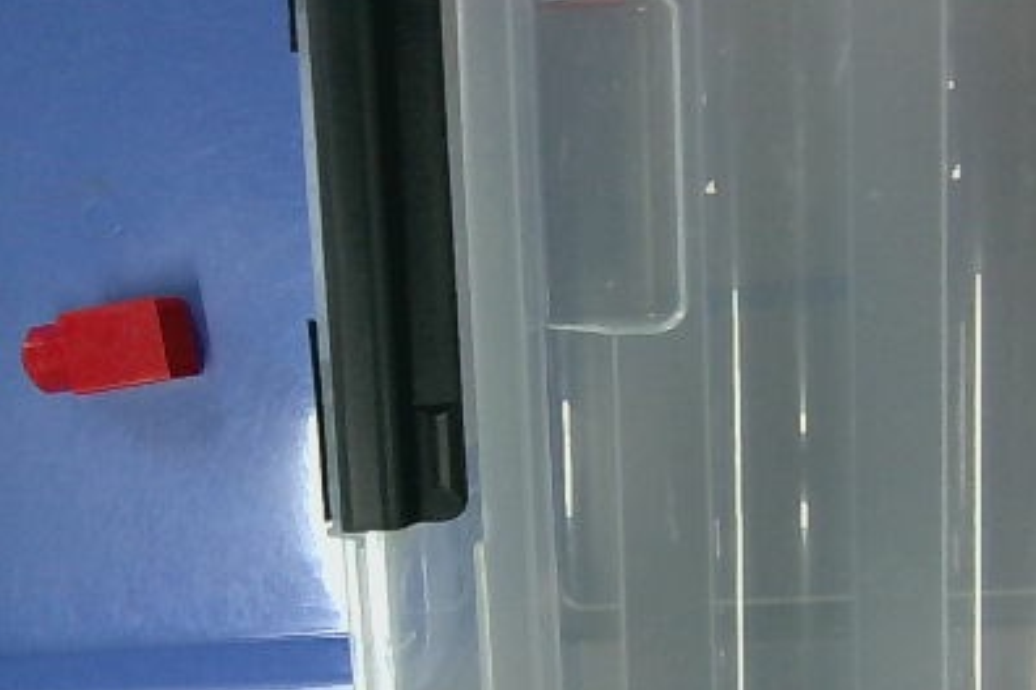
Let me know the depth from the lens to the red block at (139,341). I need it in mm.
The depth is 451 mm.
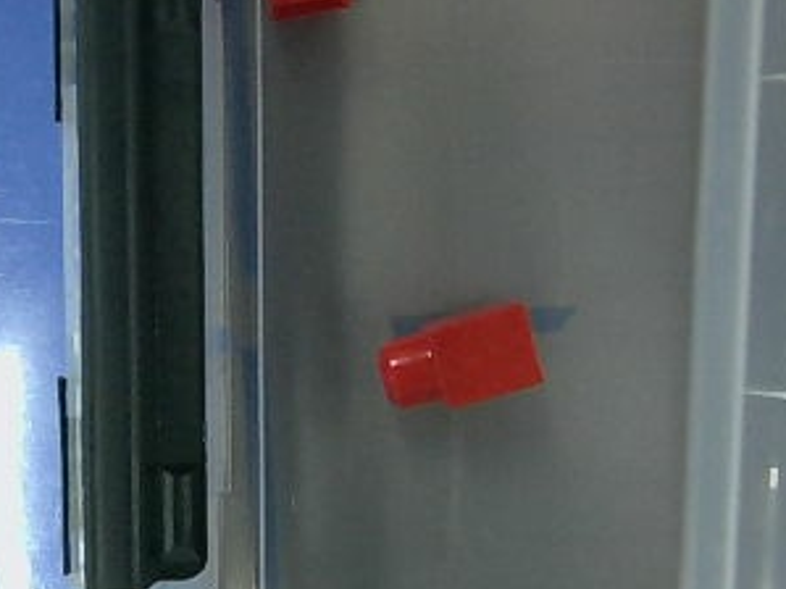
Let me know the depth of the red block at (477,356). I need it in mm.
The depth is 448 mm.
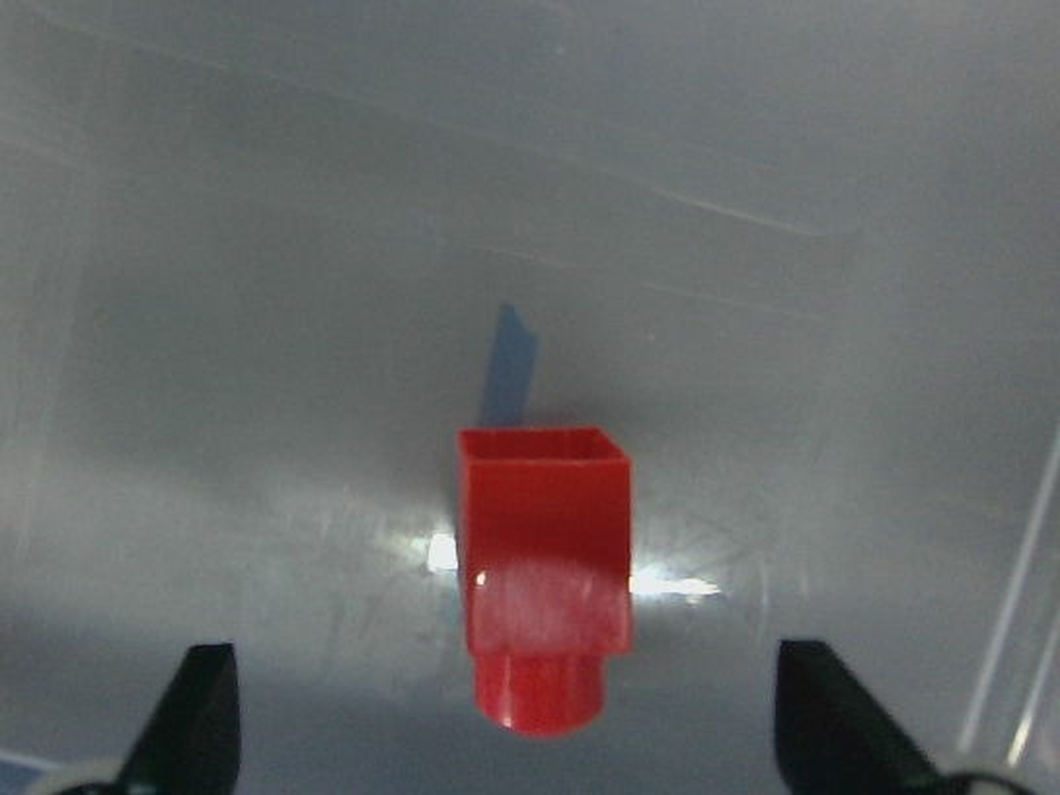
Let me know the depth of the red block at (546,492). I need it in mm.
The depth is 167 mm.
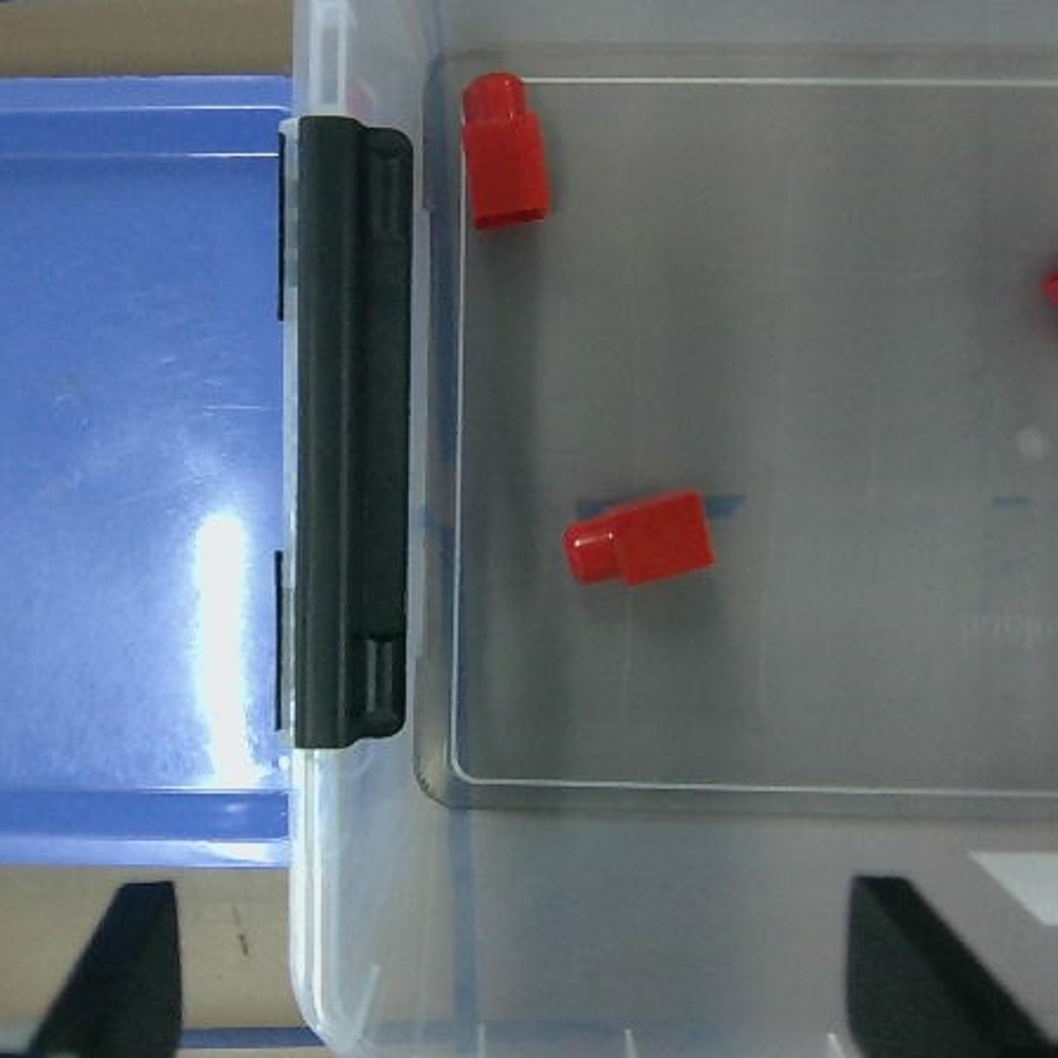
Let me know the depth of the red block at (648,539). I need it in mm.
The depth is 443 mm.
